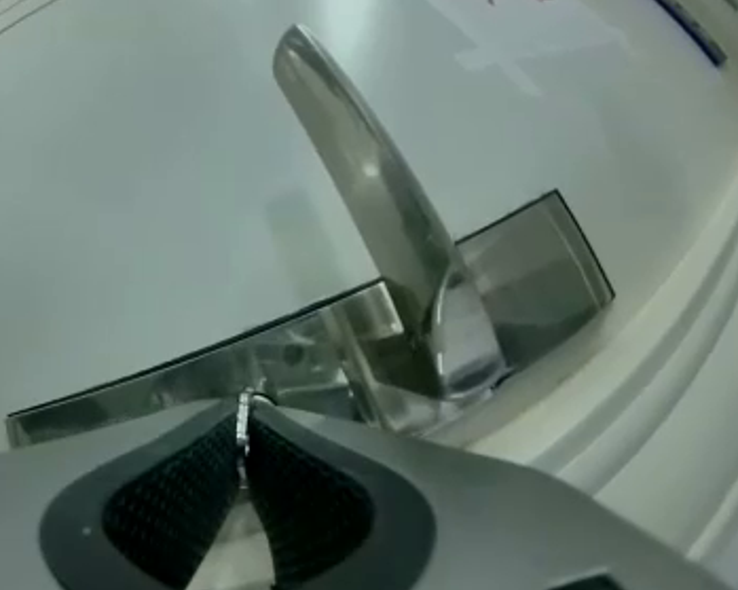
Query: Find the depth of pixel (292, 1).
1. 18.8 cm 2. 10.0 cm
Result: 1.
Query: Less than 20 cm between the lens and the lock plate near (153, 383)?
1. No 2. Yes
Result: 2.
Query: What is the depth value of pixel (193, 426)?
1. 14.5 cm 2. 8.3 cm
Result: 2.
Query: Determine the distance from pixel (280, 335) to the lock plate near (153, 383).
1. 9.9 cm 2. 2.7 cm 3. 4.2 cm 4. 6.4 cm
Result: 4.
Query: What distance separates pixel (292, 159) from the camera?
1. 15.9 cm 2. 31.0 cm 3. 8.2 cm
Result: 1.
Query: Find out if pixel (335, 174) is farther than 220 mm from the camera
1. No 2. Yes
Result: 1.
